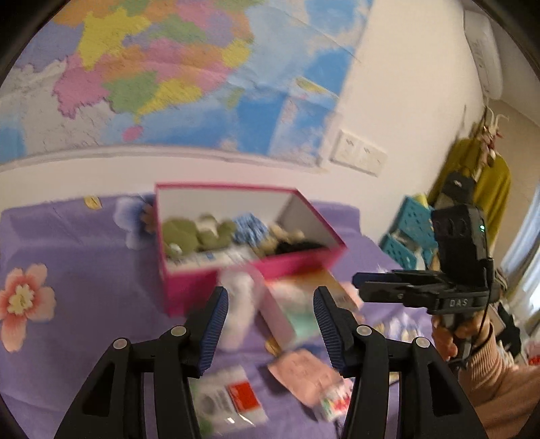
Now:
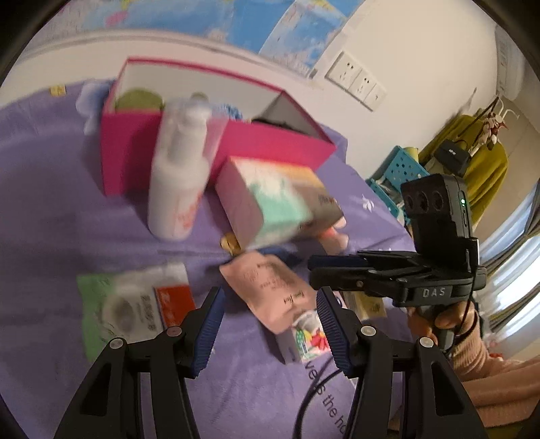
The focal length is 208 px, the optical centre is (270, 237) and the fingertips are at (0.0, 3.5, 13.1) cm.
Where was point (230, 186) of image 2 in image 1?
[267, 304]
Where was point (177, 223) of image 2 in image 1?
[232, 336]
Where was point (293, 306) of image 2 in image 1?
[320, 386]
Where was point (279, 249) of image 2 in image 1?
[309, 344]
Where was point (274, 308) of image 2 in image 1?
[308, 389]
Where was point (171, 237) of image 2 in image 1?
[230, 348]
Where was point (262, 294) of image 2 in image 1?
[298, 381]
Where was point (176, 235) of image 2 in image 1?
[233, 346]
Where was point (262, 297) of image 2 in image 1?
[298, 383]
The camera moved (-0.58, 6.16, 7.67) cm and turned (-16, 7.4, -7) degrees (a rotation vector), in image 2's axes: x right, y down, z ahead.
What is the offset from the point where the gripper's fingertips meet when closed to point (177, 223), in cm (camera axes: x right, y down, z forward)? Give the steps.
In image 1: (232, 336)
Lens distortion: too large to triangulate
Estimated depth ≈ 15.5 cm
Right of the camera ≈ -7.6 cm
Down from the camera ≈ -1.1 cm
From the fingertips = (right, down, depth) - fingertips = (-7.6, -1.1, 15.5) - (0.0, 3.5, 13.1) = (-7.6, -4.6, 2.4) cm
Would closing now pinch that exact spot? no
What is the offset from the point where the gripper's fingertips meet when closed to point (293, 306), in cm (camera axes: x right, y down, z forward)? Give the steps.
In image 1: (320, 386)
Lens distortion: too large to triangulate
Estimated depth ≈ 15.6 cm
Right of the camera ≈ 1.8 cm
Down from the camera ≈ 5.4 cm
From the fingertips = (right, down, depth) - fingertips = (1.8, 5.4, 15.6) - (0.0, 3.5, 13.1) = (1.8, 1.9, 2.5) cm
Would closing now pinch that exact spot? no
